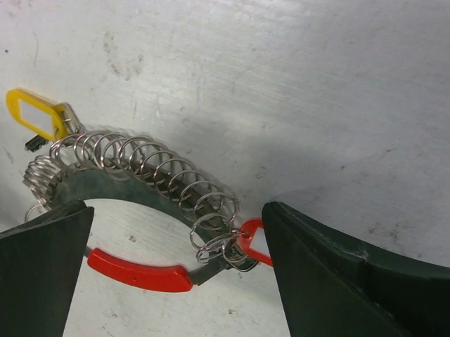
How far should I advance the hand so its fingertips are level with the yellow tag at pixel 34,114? About 2.5 in
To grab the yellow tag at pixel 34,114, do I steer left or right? Left
